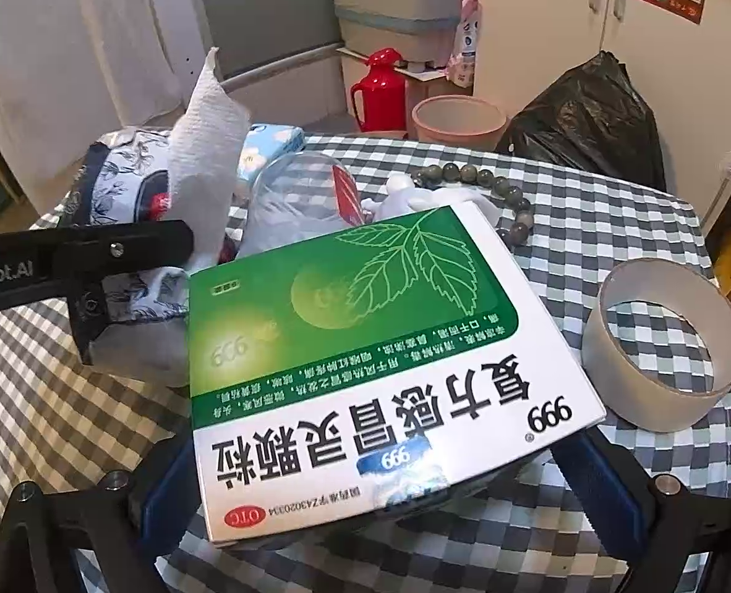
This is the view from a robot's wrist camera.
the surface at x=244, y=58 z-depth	1070 millimeters
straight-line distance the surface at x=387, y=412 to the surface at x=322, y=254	49 millimeters
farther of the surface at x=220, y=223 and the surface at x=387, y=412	the surface at x=220, y=223
